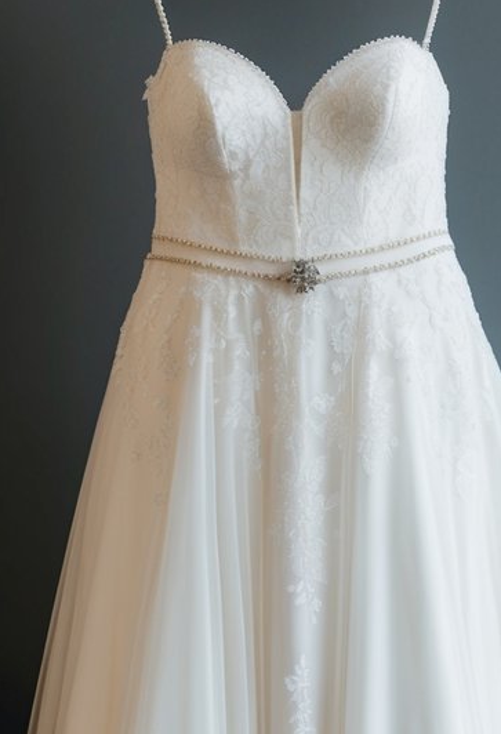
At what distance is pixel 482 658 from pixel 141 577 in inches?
20.1

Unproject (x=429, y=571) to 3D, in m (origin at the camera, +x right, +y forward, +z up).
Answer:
(0.25, 2.09, -0.29)

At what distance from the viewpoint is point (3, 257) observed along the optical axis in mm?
2703

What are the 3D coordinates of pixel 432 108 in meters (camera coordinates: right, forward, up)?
(0.27, 2.27, 0.39)

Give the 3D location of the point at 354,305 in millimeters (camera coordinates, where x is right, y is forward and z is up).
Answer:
(150, 2185, 89)

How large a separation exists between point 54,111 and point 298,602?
1.07m

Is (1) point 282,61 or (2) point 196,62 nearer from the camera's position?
(2) point 196,62

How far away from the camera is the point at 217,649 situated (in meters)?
2.10

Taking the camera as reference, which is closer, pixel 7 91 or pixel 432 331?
pixel 432 331

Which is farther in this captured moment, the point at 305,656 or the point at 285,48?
the point at 285,48

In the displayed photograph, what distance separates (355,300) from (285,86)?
625mm

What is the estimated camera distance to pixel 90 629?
7.25ft

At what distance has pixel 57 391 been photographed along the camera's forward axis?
271 cm

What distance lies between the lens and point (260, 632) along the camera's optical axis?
214 cm

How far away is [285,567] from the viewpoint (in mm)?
2104

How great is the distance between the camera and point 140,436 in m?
2.22

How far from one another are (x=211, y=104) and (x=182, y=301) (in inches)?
11.4

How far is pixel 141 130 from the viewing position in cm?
268

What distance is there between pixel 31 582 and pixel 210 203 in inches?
34.3

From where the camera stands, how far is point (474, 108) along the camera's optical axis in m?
2.68

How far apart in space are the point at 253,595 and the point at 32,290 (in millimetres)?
823
